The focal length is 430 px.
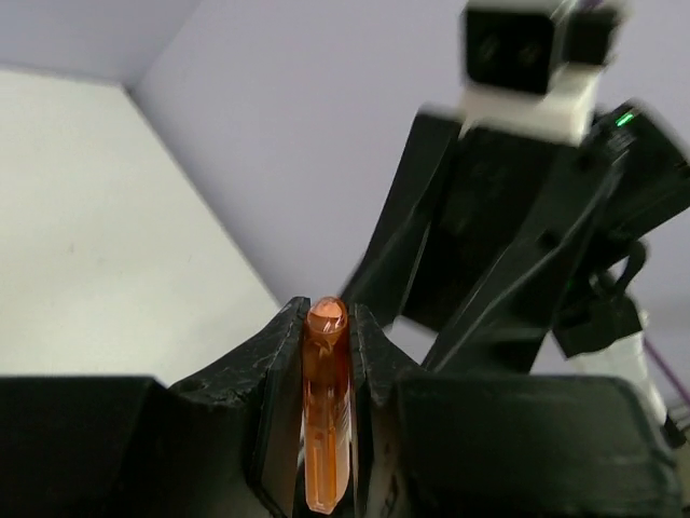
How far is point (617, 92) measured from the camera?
57.8 centimetres

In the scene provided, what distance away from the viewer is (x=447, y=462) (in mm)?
31

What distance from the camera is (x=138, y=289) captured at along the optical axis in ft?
1.874

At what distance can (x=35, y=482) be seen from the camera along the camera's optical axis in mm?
30

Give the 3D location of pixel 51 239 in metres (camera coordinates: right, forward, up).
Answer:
(-0.359, 0.512, 0.029)

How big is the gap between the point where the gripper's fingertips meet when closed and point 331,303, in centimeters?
2.3

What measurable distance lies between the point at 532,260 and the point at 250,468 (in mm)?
125

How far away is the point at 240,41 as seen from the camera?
0.735 metres

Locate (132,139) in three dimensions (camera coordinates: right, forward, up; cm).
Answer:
(-37.0, 72.9, 21.3)

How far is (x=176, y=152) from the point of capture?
32.87 inches

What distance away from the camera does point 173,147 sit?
833mm

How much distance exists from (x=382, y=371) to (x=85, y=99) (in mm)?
807

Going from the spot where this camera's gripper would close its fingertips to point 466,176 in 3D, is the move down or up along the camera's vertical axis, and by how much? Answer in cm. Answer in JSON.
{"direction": "up", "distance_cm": 5.6}

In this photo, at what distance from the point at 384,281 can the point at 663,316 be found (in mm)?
659

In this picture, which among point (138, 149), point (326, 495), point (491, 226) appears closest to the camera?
point (326, 495)

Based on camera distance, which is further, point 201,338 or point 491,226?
point 201,338

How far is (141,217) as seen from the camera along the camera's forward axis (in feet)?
2.121

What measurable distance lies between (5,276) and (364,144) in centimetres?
52.2

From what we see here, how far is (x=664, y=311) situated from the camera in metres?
0.629

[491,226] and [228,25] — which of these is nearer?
[491,226]

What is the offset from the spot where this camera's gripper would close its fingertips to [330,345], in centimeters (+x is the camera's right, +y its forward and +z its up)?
(0.2, -2.9, -0.7)

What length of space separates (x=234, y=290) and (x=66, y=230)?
0.267m

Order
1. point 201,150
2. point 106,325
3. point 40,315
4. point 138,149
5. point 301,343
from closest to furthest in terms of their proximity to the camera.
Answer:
point 301,343, point 40,315, point 106,325, point 138,149, point 201,150

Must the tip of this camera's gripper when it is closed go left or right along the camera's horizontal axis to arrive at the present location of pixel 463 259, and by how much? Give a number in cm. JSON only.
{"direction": "right", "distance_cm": 6.0}

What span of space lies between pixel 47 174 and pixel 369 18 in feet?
1.700

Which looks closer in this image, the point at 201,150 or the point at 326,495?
the point at 326,495

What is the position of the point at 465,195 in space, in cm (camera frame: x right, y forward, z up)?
(5.5, 19.2, 3.0)
